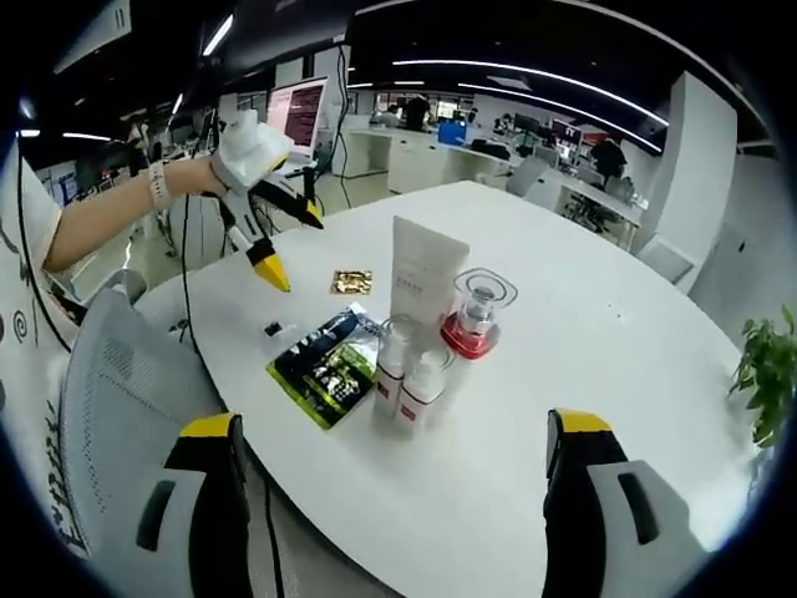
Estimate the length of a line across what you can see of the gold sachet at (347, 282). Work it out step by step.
Physical size ~ 6.6 cm
Endpoints: (331, 282), (371, 282)
Apparent size = 371 - 331 = 40 px
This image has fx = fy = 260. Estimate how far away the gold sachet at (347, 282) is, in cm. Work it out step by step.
Depth = focal length * physical size / apparent size = 260 * 6.6 / 40 = 42.9 cm
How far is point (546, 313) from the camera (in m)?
0.401
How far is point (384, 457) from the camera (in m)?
0.219
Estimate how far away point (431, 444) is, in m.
0.233
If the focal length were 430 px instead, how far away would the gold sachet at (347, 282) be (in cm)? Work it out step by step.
Depth = focal length * physical size / apparent size = 430 * 6.6 / 40 = 71.0 cm
